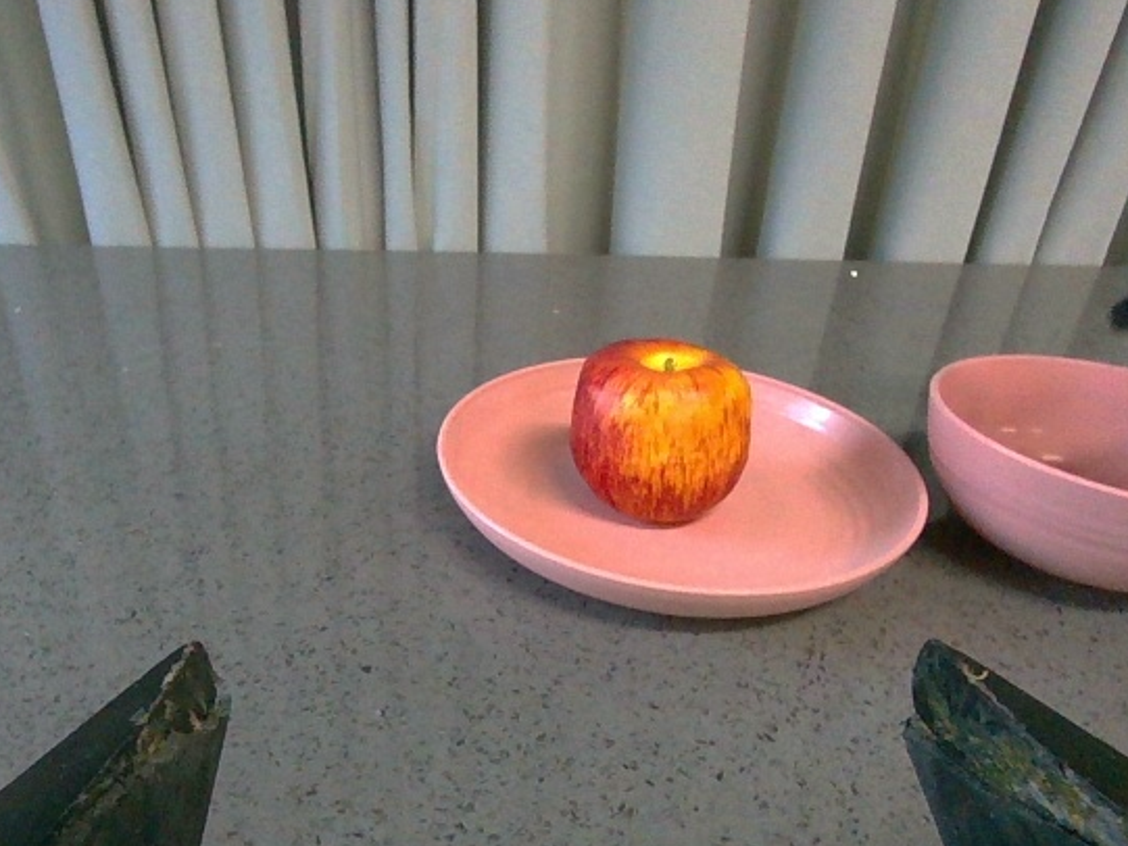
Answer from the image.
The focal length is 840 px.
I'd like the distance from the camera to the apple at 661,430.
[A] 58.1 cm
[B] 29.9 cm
[B]
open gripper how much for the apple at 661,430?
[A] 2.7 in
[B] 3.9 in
[A]
